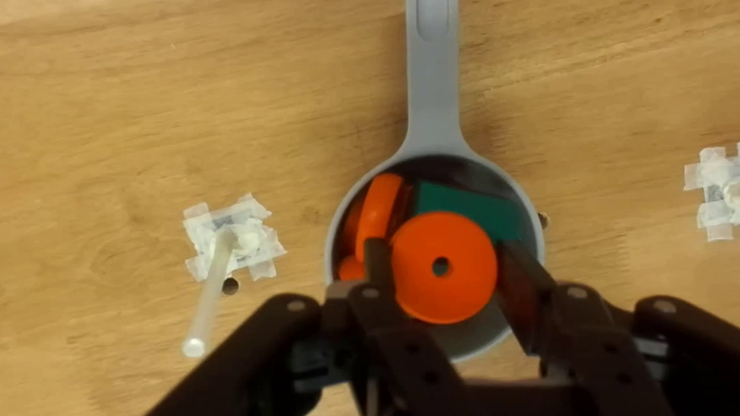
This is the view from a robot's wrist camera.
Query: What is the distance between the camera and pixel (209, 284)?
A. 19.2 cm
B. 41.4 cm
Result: A. 19.2 cm
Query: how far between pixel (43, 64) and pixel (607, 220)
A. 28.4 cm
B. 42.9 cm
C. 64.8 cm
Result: A. 28.4 cm
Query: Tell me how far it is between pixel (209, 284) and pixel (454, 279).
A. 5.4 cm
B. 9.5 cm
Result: B. 9.5 cm
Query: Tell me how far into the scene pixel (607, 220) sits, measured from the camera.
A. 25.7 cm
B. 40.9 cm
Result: A. 25.7 cm
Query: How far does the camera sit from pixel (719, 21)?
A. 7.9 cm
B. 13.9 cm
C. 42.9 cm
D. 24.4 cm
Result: D. 24.4 cm
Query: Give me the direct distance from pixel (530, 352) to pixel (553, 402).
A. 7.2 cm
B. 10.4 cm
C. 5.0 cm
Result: C. 5.0 cm
